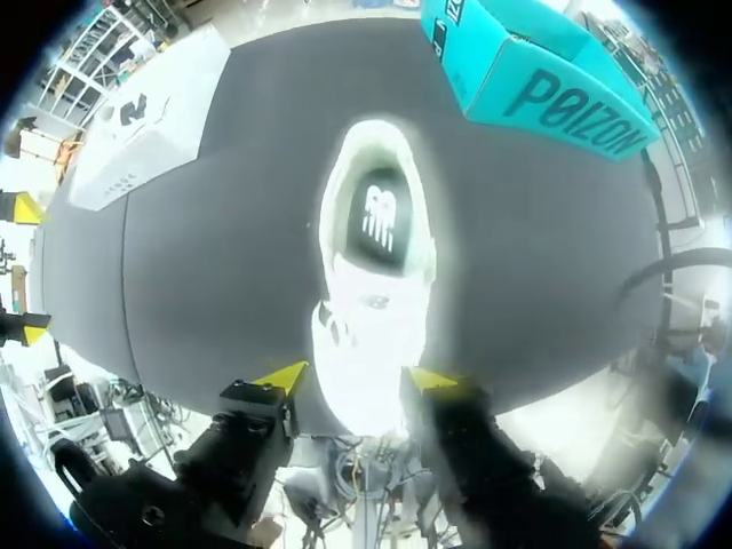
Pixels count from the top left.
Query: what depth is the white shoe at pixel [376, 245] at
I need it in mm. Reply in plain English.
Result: The white shoe at pixel [376, 245] is at a depth of 215 mm.
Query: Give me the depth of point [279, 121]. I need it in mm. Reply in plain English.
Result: The photo places point [279, 121] at a depth of 267 mm.
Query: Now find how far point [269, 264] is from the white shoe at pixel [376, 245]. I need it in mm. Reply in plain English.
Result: Straight-line distance, the white shoe at pixel [376, 245] to point [269, 264]: 131 mm.
